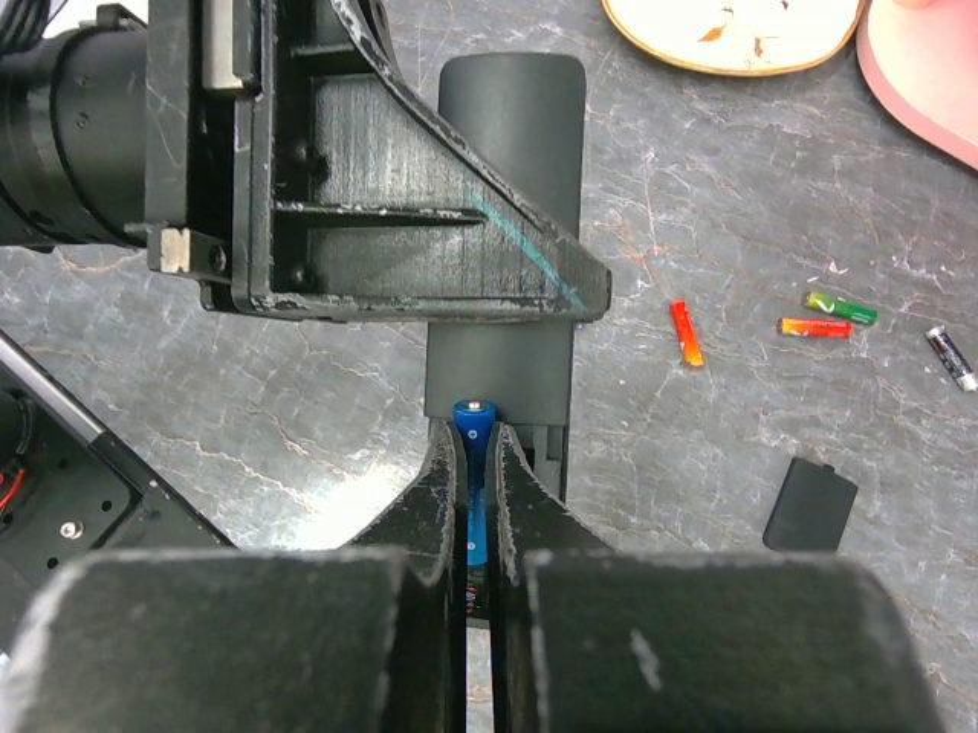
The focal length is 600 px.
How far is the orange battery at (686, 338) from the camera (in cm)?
38.3
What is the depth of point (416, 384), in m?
0.37
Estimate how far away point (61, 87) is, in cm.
14.7
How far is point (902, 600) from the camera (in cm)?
32.8
